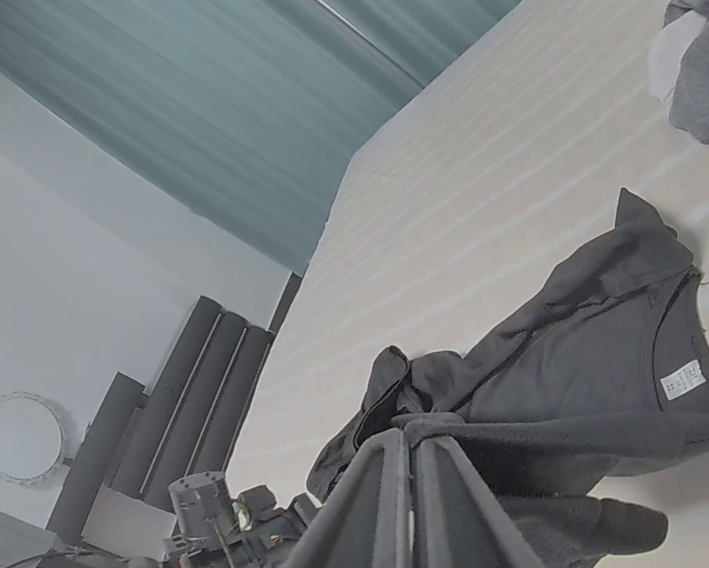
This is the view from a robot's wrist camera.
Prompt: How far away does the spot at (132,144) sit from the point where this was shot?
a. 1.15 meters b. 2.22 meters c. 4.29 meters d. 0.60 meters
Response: b.

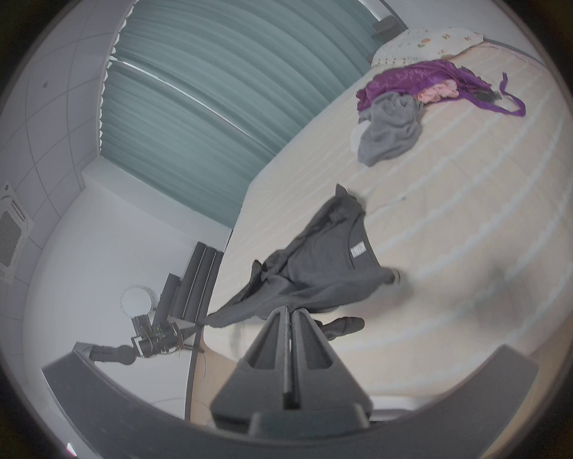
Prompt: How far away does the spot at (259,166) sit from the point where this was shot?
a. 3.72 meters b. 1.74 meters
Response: b.

